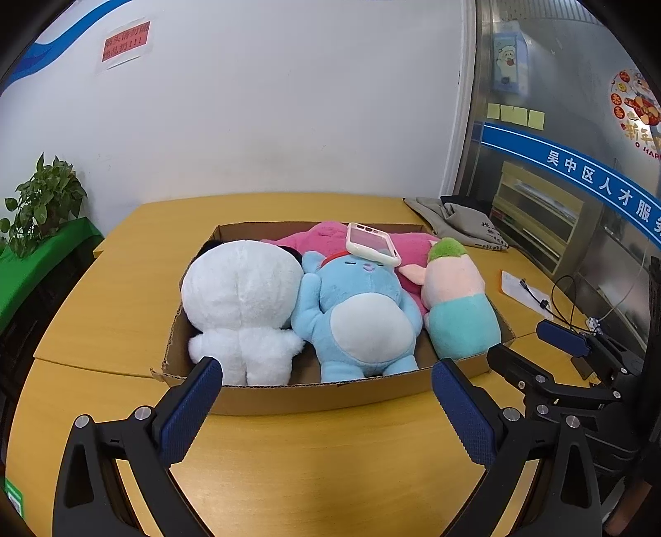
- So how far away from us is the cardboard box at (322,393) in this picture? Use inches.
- 9.1 inches
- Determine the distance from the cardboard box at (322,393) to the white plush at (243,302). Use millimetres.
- 123 millimetres
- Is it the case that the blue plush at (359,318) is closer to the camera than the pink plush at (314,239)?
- yes
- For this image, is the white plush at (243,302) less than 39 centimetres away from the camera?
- yes
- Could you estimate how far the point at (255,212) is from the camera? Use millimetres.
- 735 millimetres
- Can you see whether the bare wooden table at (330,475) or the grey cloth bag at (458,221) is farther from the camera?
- the grey cloth bag
